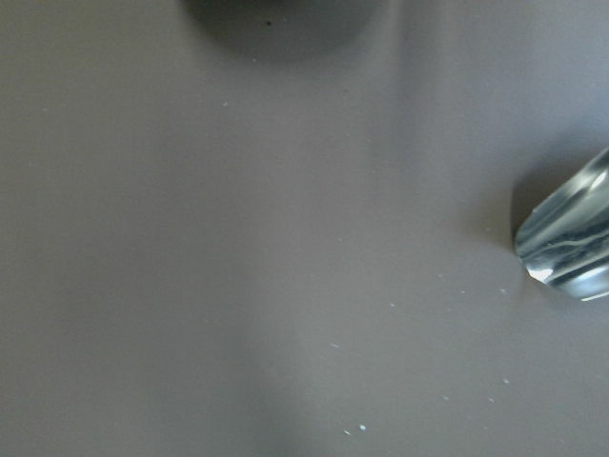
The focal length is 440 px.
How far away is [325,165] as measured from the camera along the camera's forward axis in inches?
11.36

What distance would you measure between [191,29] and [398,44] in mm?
134

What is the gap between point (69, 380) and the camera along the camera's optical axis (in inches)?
11.50

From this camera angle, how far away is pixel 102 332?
291mm

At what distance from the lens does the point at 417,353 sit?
0.978ft

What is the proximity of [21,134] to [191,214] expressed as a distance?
0.119 meters

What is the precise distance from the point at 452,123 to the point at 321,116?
0.282 feet

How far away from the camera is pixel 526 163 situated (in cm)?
29.2

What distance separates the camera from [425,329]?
29.7cm

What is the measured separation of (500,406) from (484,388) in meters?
0.017

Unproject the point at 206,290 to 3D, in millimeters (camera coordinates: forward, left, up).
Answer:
(291, 65, -41)

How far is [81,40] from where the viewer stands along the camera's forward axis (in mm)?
280

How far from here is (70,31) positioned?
27.9cm

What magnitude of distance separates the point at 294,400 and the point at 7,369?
0.191 metres

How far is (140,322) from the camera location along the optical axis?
291 millimetres

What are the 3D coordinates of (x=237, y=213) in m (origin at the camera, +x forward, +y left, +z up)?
(0.289, 0.044, 0.010)

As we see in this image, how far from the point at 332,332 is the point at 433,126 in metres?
0.152

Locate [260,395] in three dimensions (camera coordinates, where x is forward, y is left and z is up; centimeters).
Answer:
(29.7, 2.9, -11.3)
